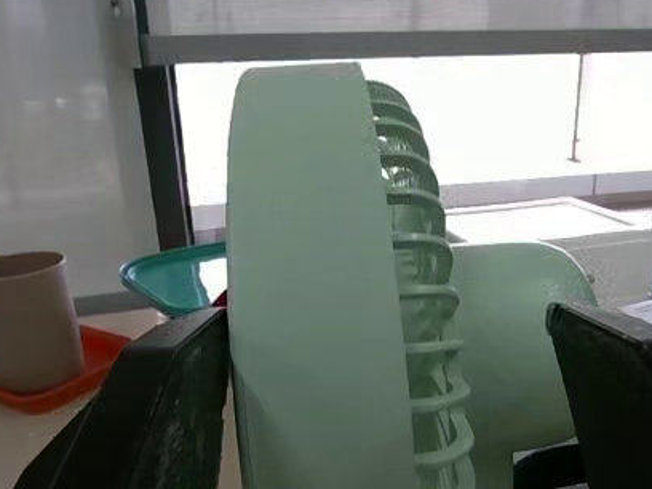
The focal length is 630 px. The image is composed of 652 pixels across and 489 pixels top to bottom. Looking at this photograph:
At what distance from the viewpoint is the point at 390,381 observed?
0.262 ft

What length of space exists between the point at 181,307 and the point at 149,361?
0.41 metres

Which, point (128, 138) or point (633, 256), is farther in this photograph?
point (128, 138)

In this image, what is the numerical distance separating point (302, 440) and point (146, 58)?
701 millimetres

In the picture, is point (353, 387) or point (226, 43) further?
point (226, 43)

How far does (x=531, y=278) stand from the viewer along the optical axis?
0.457ft

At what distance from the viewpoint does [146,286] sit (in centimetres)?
52.1

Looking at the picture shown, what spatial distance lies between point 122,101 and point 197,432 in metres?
0.72

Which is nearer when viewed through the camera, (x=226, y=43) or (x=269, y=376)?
(x=269, y=376)

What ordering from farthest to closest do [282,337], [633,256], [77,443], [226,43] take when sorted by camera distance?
[226,43]
[633,256]
[282,337]
[77,443]

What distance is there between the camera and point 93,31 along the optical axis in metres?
0.71

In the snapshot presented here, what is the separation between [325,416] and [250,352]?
0.043 ft

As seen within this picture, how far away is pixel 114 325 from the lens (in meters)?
0.64

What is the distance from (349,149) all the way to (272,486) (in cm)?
5.1

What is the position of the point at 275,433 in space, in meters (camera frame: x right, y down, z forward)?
(-0.006, 0.024, 0.080)

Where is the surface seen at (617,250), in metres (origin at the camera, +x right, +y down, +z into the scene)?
(0.254, 0.005, 0.532)

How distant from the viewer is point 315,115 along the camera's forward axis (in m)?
0.10

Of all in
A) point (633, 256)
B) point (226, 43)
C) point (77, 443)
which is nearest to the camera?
point (77, 443)

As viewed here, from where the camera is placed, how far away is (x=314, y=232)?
3.53 inches

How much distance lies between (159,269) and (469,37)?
0.48 meters

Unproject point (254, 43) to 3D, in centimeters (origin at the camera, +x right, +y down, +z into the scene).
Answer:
(-8.0, -22.9, 73.9)

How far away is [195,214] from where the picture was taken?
2.664 ft

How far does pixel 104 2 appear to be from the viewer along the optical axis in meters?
0.70
